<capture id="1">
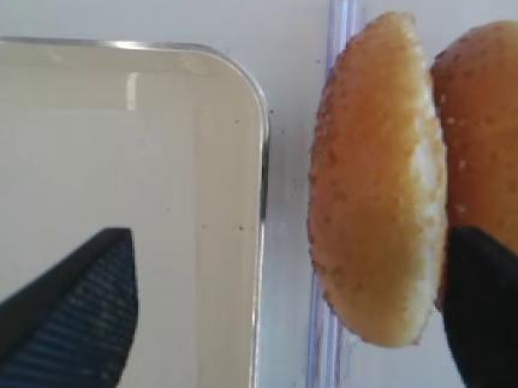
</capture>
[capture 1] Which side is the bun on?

Right

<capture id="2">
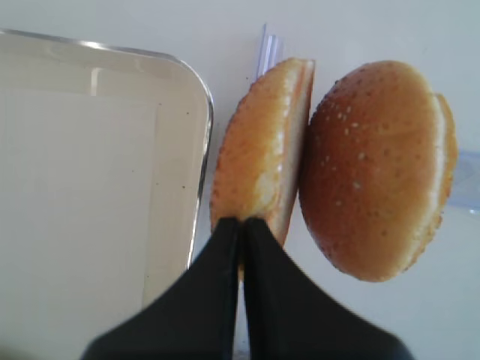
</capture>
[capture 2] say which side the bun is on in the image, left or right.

Right

